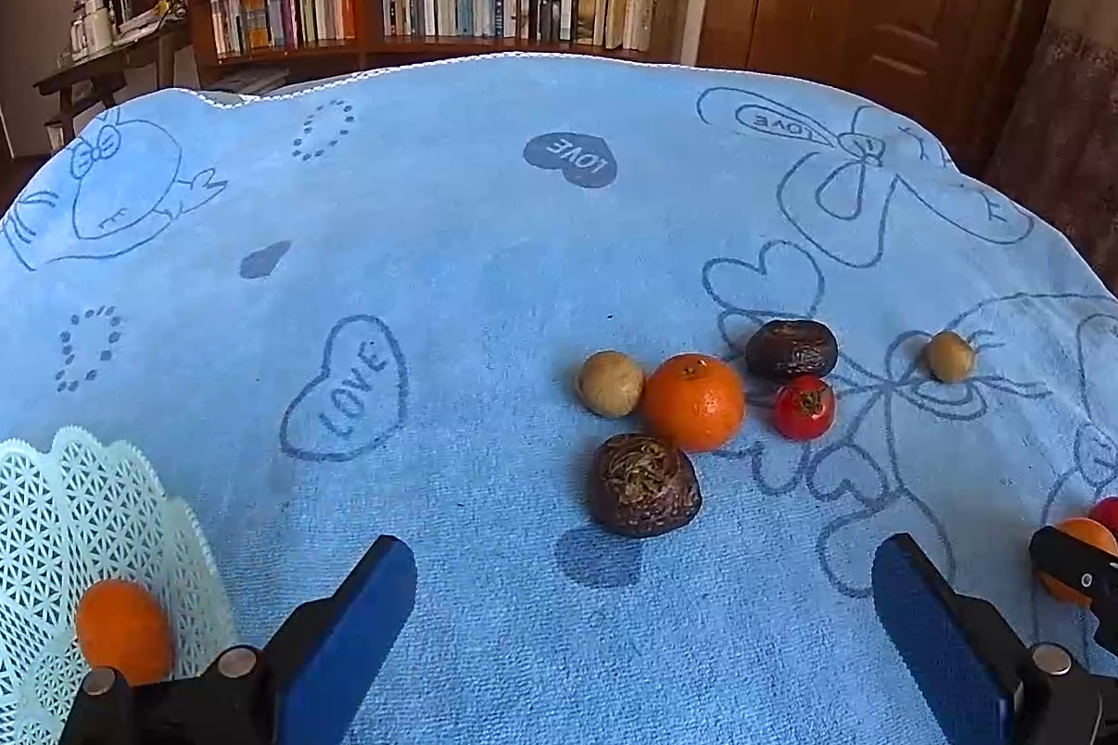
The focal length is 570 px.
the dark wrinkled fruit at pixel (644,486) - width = 1.5 inches
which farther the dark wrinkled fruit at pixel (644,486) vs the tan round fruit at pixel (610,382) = the tan round fruit
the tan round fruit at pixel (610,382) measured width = 1.1 inches
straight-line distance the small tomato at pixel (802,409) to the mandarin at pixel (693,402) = 1.9 inches
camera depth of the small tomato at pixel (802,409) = 8.8 inches
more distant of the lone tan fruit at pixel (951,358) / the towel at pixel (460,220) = the towel
